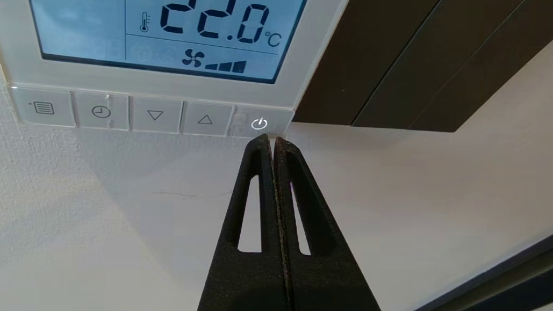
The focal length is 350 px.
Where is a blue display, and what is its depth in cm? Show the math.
Location: (196, 17)
Edge pixels: (35, 22), (297, 22)
Apparent span = 297 − 35 = 262 px
Real span ≈ 6.1 cm
Distance from the camera = focal length × real span / apparent span = 350 × 6.1 / 262 = 8.1 cm
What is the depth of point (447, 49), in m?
0.11
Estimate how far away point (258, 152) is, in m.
0.12
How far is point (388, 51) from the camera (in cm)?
10.5
